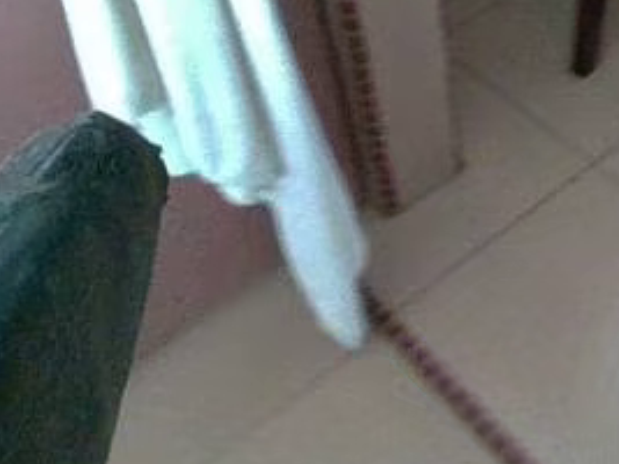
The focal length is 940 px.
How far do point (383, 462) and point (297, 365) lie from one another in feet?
0.489

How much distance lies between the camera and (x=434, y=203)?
109.0cm

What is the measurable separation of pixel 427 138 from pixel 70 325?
872 mm

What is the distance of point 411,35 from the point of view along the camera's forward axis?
0.839 m

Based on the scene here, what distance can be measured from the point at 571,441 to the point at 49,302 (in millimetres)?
885

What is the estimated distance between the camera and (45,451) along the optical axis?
0.073 m

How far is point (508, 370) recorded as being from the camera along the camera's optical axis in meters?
0.950

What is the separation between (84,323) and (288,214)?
2.373 ft

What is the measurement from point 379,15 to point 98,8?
0.994 ft

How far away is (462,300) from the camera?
1.008m

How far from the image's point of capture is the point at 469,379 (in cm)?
95.5

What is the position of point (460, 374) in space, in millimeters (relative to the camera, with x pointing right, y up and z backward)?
(156, -145, -962)

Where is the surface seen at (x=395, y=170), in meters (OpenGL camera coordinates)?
(0.088, 0.064, -0.944)

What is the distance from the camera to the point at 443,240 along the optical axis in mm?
1058

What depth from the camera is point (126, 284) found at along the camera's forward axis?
89 mm

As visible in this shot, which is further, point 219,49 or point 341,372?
point 341,372

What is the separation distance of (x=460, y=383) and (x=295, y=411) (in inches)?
6.84

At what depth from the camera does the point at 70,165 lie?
8.6cm

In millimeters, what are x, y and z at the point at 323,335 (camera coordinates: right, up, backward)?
(18, -110, -1040)
